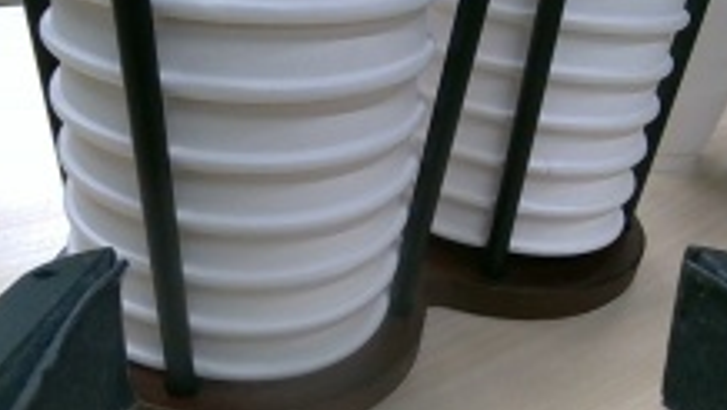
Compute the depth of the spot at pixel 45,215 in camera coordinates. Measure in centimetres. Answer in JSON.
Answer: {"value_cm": 24.4}
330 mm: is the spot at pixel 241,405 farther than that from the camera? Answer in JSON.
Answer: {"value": false}
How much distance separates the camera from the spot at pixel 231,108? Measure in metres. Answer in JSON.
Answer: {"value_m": 0.134}
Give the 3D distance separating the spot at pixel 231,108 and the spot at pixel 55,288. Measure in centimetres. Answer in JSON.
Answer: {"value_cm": 5.9}
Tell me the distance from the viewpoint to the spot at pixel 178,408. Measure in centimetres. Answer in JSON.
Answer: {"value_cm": 16.0}
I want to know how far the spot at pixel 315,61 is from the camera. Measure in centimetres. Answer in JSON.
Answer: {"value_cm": 13.3}
